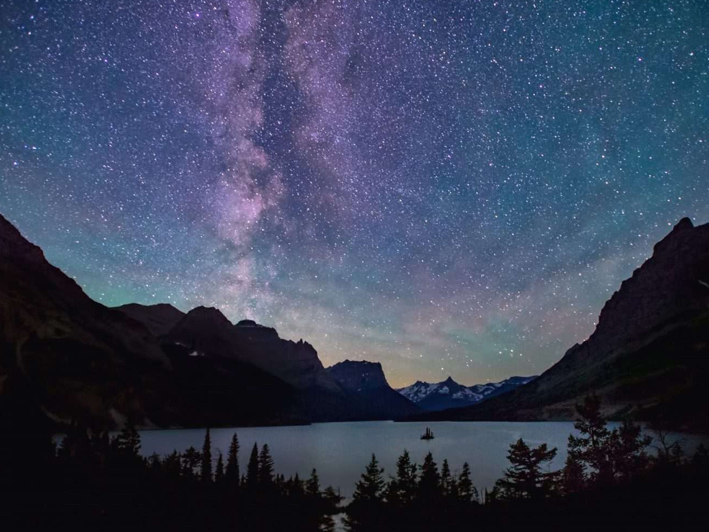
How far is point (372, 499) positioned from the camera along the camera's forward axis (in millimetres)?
64374

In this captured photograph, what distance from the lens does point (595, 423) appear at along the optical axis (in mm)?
44017

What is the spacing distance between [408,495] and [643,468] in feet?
110

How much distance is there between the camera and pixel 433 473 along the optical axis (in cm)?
6455

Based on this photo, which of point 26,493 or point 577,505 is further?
point 26,493

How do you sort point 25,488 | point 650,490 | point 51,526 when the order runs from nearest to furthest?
point 650,490
point 51,526
point 25,488

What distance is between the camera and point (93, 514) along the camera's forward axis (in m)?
66.2

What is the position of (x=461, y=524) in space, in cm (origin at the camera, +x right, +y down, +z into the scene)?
(1377, 3295, 5408)

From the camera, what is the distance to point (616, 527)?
23641 mm

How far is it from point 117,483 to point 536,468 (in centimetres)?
7244

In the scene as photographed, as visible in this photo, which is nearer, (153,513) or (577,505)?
(577,505)

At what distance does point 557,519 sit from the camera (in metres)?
30.2

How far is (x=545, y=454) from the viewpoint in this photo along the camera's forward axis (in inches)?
1857

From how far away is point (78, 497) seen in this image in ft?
232

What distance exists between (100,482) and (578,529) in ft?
265

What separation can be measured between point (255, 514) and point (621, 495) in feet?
213

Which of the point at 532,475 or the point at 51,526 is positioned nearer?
the point at 532,475

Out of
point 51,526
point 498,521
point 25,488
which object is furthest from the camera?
point 25,488

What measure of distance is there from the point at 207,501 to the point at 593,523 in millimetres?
74196

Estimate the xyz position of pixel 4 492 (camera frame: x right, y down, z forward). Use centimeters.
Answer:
(-5338, 3478, 6747)

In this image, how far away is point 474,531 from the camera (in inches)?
1781

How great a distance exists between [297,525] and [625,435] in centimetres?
5301

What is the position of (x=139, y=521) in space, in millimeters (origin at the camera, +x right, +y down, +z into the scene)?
(-34293, 41216, 70040)
